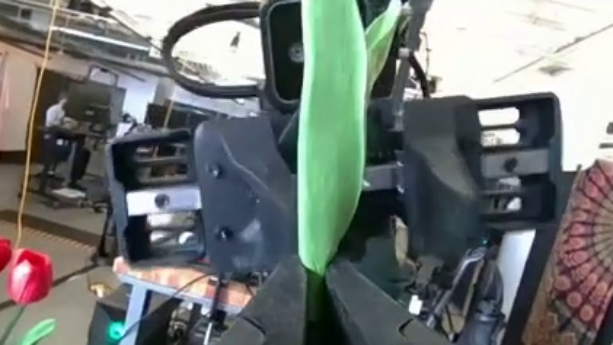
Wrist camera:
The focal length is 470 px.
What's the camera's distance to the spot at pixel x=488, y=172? About 20.6 centimetres from the camera.
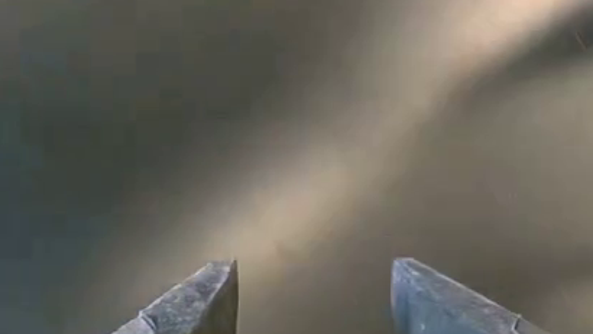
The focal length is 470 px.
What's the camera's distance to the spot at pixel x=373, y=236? About 33.0 centimetres from the camera.
